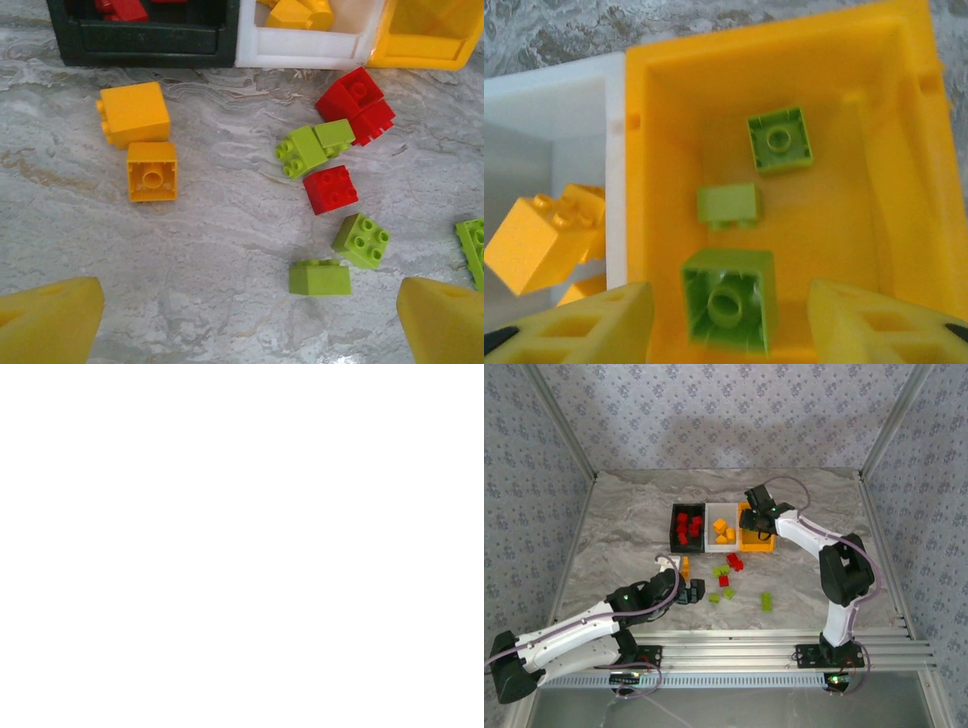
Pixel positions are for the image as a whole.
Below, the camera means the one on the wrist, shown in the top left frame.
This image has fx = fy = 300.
To point the jaws dead-on at the white bin at (294, 49), how much should they move horizontally and vertically in the end effector's frame? (Unit: cm)
3.7 centimetres right; 6.5 centimetres up.
Distance from the end of the fingers to the black bin at (151, 38), please. (Unit: cm)
18.8 centimetres.
What advance is still needed to bring the fingertips level with the white bin at (294, 49)? (Unit: cm)
19.3 centimetres.
